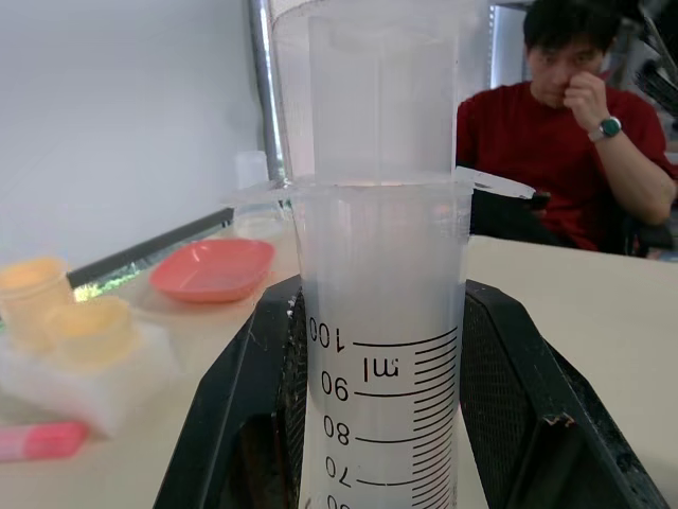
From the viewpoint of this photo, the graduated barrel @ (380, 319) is 76mm away.
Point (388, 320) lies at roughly 76mm from the camera.
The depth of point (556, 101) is 934mm.
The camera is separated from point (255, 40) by 1019mm.
